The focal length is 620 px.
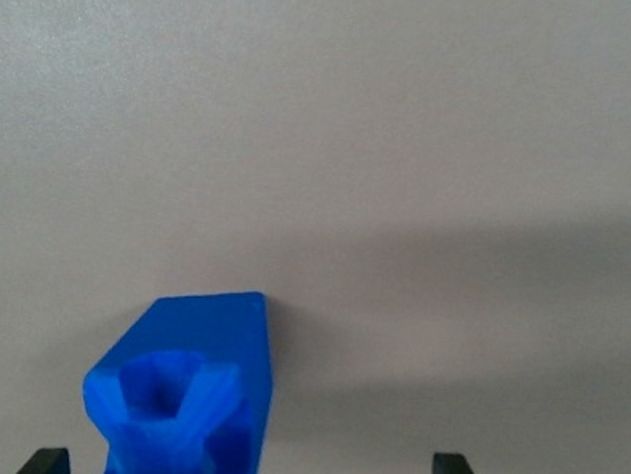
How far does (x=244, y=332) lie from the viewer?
0.209 metres

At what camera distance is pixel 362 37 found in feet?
0.778

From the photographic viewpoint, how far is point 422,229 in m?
0.249

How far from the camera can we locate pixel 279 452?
266 millimetres

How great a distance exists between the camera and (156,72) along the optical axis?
0.787 ft

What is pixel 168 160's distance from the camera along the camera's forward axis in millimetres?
246

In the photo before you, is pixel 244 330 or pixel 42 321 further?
pixel 42 321

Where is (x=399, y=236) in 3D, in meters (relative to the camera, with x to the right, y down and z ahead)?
(0.034, 0.000, 0.250)

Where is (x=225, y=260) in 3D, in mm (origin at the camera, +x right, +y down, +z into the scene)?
(-37, 10, 252)

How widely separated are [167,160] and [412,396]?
141 millimetres

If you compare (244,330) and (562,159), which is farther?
(562,159)

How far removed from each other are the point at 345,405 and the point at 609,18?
18.5 centimetres

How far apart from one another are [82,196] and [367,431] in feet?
0.507

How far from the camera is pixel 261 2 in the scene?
23.5cm

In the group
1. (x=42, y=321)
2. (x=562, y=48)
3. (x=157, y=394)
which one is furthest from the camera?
(x=42, y=321)

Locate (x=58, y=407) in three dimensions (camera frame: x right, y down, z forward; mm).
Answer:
(-112, 74, 264)

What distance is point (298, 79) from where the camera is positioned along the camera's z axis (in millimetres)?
240

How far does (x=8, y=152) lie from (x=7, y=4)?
0.058m

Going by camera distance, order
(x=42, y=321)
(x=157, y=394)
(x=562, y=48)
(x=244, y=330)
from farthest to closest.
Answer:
1. (x=42, y=321)
2. (x=562, y=48)
3. (x=244, y=330)
4. (x=157, y=394)

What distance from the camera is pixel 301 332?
257 millimetres

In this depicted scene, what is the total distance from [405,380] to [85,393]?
0.437 feet

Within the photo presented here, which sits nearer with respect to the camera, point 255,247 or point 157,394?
point 157,394

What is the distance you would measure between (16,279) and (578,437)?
0.809 ft
